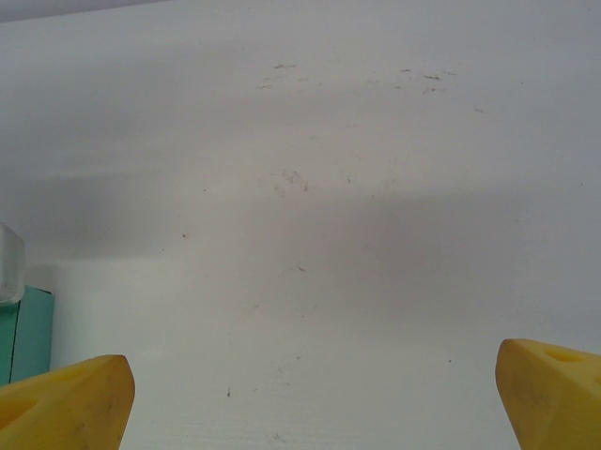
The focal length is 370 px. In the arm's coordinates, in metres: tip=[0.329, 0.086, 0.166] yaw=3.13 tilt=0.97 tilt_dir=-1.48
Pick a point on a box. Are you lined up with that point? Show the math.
Box: at (27, 332)
Spot straight below the gripper: (342, 401)
Offset right in the image ≈ -0.217 m
Offset up in the image ≈ 0.044 m
Image right, in the arm's axes = (cos(yaw), sin(yaw)) = (cos(3.13), sin(3.13)) = (-1.000, 0.012)
Image up, in the arm's axes = (-sin(yaw), cos(yaw)) = (-0.012, -1.000)
Move = offset right × image right + offset up × image up = -0.217 × (-1.000, 0.012) + 0.044 × (-0.012, -1.000) = (0.216, -0.047) m
Target = tip + move = (0.329, 0.086) + (0.216, -0.047) = (0.545, 0.039) m
Distance to move = √(0.216² + (-0.047)²) = 0.221 m
Lined up (within 0.02 m)? 0.221 ≥ 0.02, so no
